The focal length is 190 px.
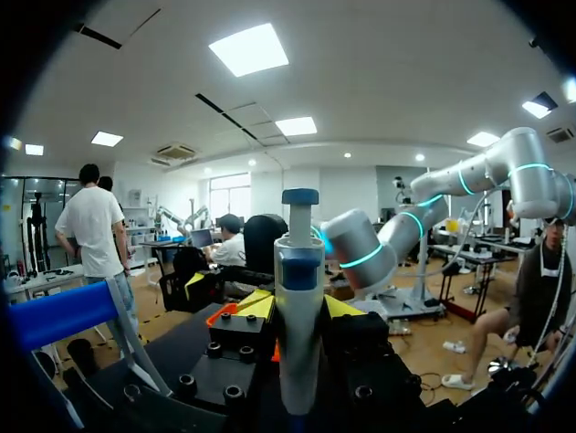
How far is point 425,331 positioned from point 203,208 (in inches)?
150.50

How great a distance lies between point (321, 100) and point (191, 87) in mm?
1634

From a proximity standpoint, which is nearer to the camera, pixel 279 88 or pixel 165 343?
pixel 165 343

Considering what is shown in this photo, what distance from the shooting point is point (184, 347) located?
0.414m

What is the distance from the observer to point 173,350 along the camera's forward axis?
15.33 inches

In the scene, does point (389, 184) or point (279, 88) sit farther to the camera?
point (389, 184)

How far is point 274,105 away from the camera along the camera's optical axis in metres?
2.328

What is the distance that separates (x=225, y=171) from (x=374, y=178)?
4.233 meters

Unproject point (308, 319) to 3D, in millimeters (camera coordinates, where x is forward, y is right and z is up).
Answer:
(92, 10, -54)

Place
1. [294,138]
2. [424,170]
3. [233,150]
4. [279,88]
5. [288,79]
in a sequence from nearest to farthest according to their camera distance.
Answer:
[288,79] → [279,88] → [294,138] → [233,150] → [424,170]

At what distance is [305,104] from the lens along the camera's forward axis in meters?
2.326

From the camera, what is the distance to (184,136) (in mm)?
2928

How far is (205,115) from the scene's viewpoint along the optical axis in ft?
7.794

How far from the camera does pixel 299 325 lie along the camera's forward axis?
3.63 inches

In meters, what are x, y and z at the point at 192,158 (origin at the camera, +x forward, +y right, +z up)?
(4.173, -2.342, 1.426)

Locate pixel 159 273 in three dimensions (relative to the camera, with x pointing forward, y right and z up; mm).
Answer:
(3337, -2760, -1172)

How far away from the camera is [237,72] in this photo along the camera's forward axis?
152.1cm

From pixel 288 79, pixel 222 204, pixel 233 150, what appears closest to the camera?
pixel 288 79

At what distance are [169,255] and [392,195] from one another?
5940 mm

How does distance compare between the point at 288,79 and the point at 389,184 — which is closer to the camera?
the point at 288,79

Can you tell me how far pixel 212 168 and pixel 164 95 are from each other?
130.63 inches

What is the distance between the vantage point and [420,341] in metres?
1.175

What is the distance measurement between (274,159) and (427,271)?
4282 mm
